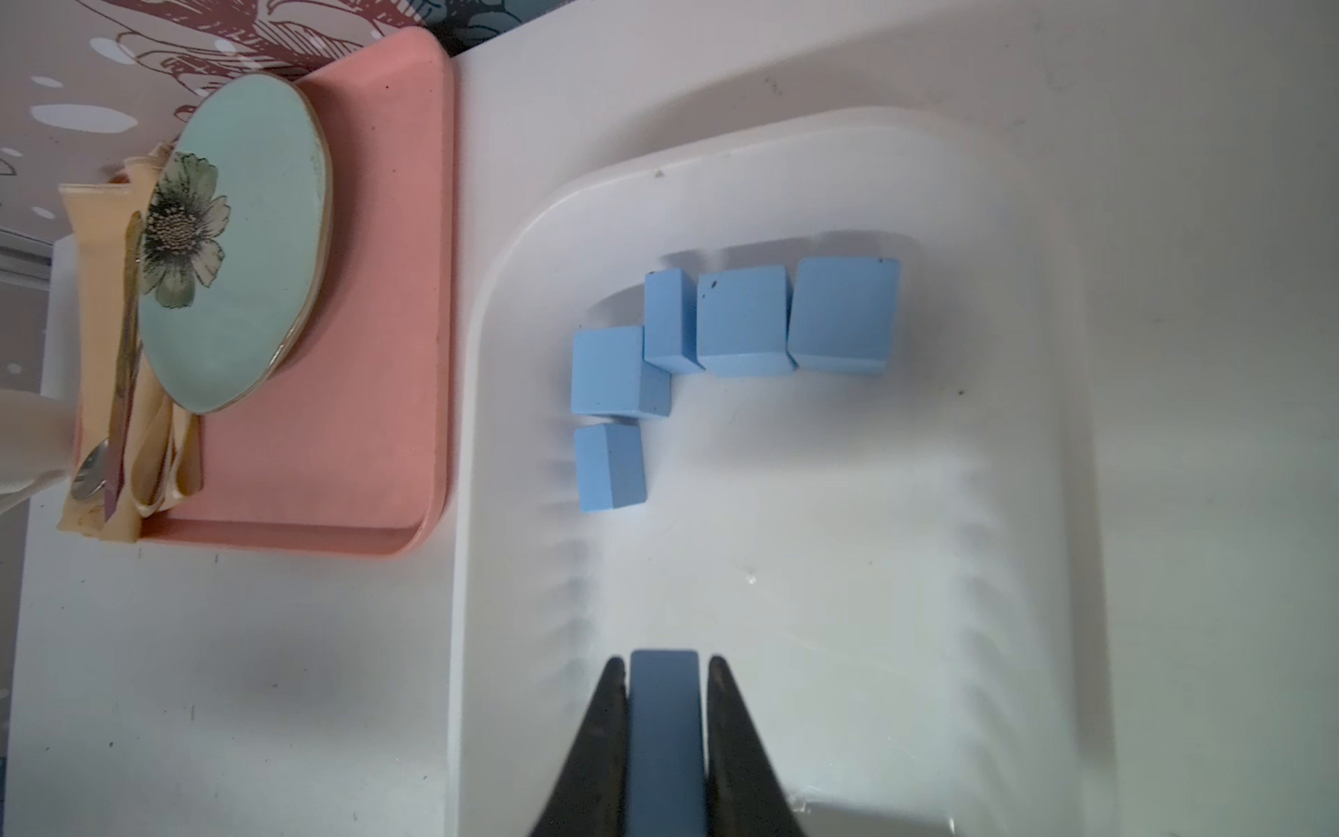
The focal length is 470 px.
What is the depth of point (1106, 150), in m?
0.149
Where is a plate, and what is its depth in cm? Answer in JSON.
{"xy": [239, 204], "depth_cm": 31.1}
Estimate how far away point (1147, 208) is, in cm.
14.4
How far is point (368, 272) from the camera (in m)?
0.270
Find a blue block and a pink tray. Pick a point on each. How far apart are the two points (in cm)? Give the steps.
Blue block: at (741, 298), depth ≈ 15.7 cm
Pink tray: at (328, 475), depth ≈ 27.3 cm
Offset in the image plane ≈ 23.2 cm
Depth offset = 27.3 - 15.7 = 11.6 cm
Straight-line distance = sqrt(offset in the image plane^2 + depth offset^2) = sqrt(23.2^2 + 11.6^2) = 25.9 cm
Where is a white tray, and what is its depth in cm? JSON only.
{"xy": [844, 545], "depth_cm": 16.7}
